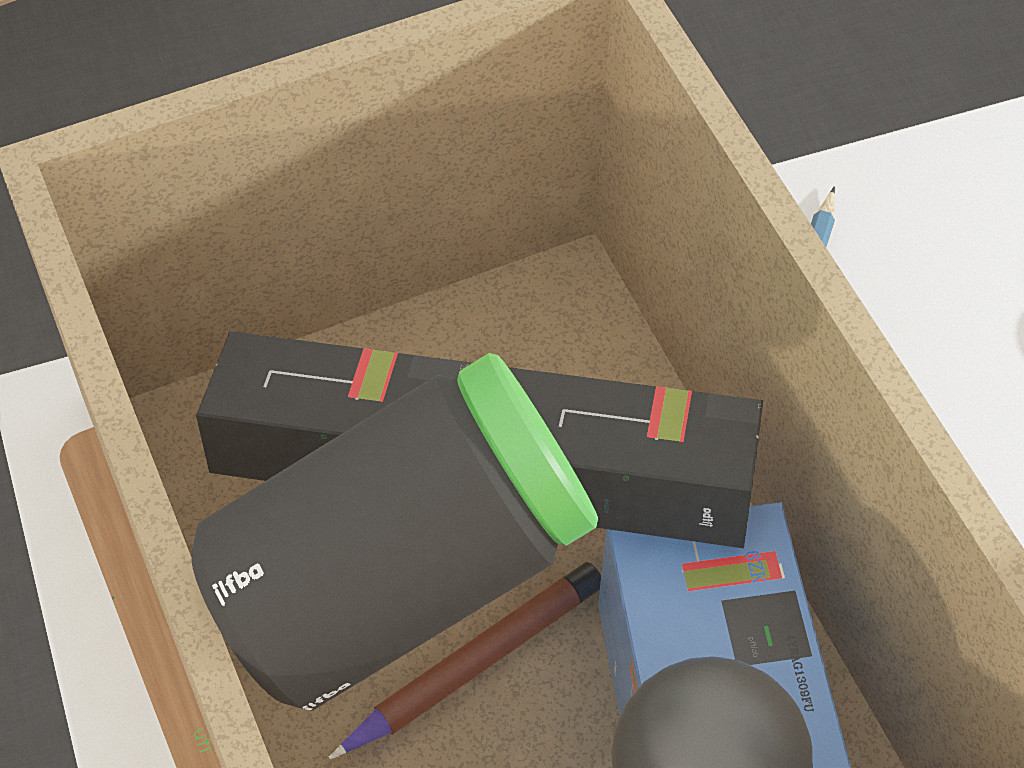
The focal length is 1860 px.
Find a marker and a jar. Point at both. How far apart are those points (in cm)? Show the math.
Marker: at (475, 657), depth ≈ 74.7 cm
Jar: at (389, 534), depth ≈ 57.2 cm
Difference in the image plane ≈ 6.8 cm
Depth difference = 74.7 - 57.2 = 17.5 cm
Total distance = √(difference in the image plane² + depth difference²) = √(6.8² + 17.5²) = 18.8 cm
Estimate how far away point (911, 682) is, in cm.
69.8
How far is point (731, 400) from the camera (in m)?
0.702
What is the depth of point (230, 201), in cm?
74.6
